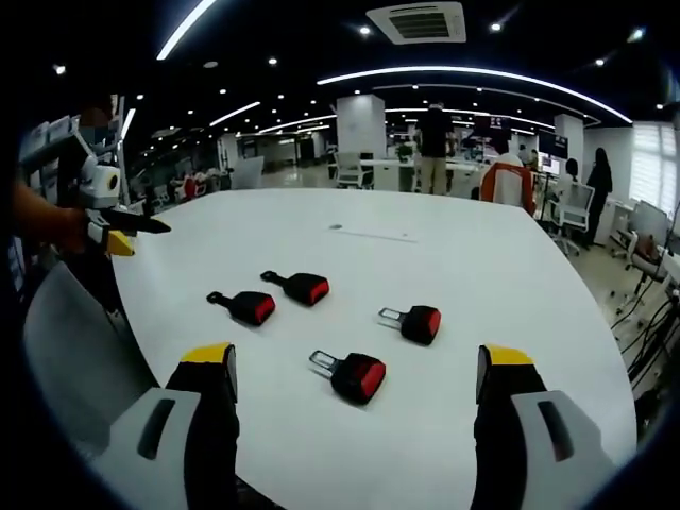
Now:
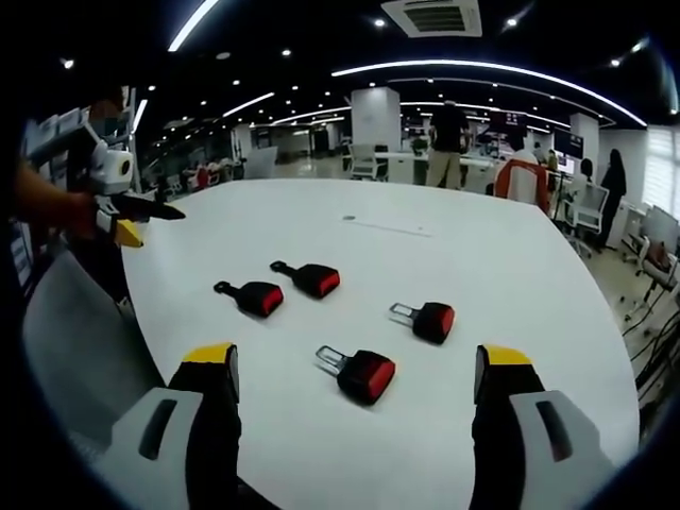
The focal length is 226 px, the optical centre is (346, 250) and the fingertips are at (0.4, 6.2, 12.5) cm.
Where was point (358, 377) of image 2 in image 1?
[352, 379]
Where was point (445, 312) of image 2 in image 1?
[432, 315]
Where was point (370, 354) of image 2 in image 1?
[361, 356]
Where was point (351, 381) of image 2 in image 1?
[346, 382]
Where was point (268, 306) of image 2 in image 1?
[261, 315]
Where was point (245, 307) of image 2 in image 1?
[239, 316]
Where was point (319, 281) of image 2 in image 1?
[309, 289]
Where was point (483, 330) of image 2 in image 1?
[471, 331]
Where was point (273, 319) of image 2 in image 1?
[266, 327]
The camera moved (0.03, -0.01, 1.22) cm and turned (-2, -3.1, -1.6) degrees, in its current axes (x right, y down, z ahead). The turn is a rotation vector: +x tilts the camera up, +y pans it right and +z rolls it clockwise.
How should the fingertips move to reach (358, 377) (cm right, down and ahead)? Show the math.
In image 1: (352, 379)
Lens distortion: too large to triangulate
Depth: about 19.8 cm
Right of the camera: about 1.2 cm
Down from the camera: about 12.6 cm
Offset = (right, down, depth) - fingertips = (1.2, 12.6, 19.8) - (0.4, 6.2, 12.5) = (0.8, 6.4, 7.3) cm
Between the fingers? no
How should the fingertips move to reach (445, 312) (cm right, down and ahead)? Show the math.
In image 1: (432, 315)
Lens distortion: small
With the camera's turn undone = (432, 315) rotated by (2, 3.1, 1.6) degrees = (444, 310)
Shift in y = 310 - 312 = -2 px, too small to triangulate
Depth: about 27.1 cm
Right of the camera: about 13.2 cm
Down from the camera: about 8.2 cm
Offset = (right, down, depth) - fingertips = (13.2, 8.2, 27.1) - (0.4, 6.2, 12.5) = (12.8, 2.0, 14.6) cm
Between the fingers? no
